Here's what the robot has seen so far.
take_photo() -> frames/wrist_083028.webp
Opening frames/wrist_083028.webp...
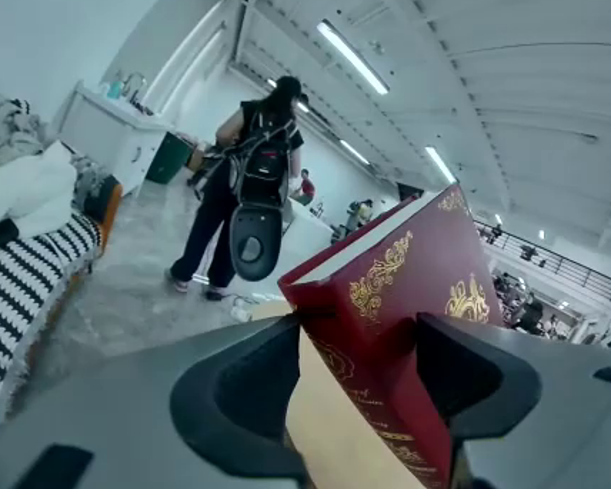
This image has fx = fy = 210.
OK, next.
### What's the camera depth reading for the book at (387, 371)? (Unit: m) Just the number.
0.09

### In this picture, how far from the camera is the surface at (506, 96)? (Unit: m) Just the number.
1.26

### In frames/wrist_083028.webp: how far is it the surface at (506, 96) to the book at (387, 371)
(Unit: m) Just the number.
2.77

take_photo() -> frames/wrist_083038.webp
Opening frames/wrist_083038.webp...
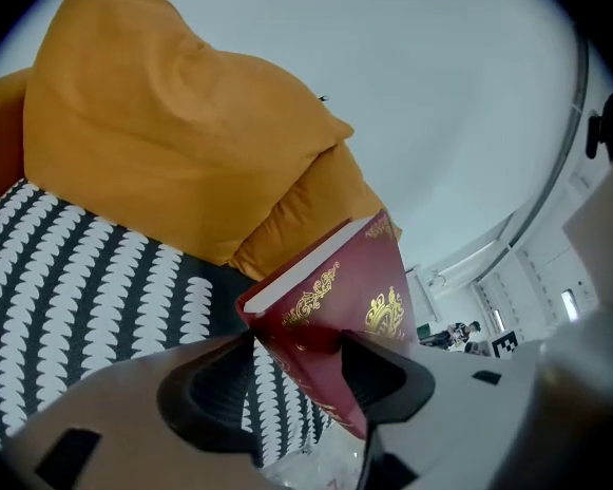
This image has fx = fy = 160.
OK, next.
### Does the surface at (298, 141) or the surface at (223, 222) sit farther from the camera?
surface at (223, 222)

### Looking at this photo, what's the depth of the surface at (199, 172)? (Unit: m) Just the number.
0.15

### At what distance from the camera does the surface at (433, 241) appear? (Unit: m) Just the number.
0.95

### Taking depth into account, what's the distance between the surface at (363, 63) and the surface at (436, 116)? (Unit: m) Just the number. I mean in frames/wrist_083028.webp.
1.43

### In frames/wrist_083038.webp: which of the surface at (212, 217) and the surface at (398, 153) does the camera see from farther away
surface at (398, 153)

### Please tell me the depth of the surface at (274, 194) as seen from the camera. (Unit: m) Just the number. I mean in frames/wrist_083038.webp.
0.22

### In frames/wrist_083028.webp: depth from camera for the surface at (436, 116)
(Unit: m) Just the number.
2.46

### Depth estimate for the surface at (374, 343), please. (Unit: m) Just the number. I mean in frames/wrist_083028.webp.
0.08

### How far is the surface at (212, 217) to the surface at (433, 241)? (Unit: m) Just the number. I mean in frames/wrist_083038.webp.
1.26

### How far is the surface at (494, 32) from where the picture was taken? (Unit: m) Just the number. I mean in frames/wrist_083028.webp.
0.78

